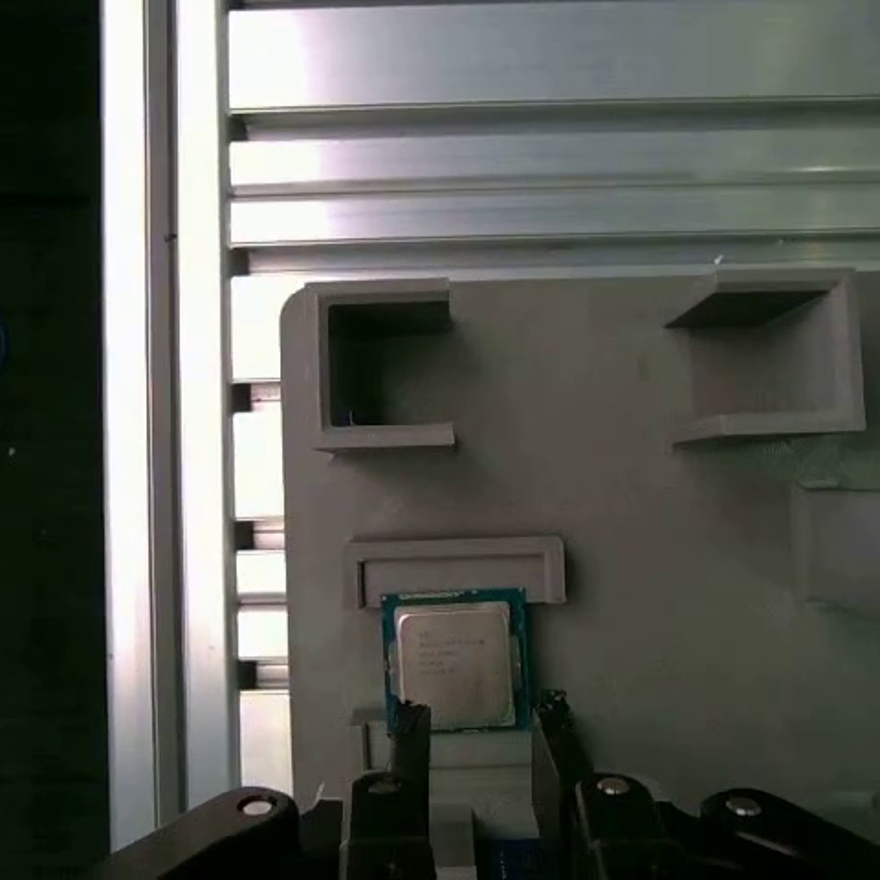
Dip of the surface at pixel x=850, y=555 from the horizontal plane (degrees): 90
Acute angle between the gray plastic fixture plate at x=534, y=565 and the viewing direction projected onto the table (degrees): 89
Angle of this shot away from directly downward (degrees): 2
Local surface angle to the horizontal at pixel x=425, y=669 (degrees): 1
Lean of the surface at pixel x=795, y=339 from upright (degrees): 2
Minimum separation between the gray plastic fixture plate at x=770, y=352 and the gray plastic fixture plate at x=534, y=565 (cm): 4
